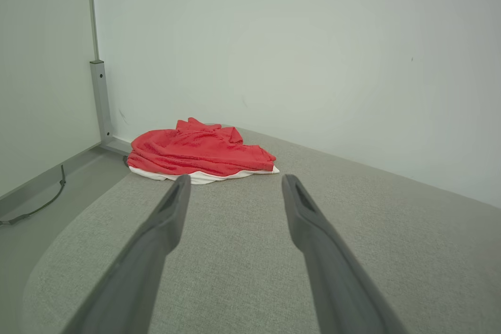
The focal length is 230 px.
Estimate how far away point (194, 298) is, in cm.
23.3
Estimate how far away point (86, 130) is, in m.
0.79
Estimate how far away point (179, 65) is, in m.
0.71
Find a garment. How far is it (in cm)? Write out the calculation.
Location: (198, 151)
Edges: (132, 143), (274, 160)
Size in pixels = √((274 - 132)² + (160 - 143)²) = 143 px
Actual size ≈ 26.3 cm
Distance from the camera = focal length · actual size / size in pixels = 230 · 26.3 / 143 = 42.3 cm
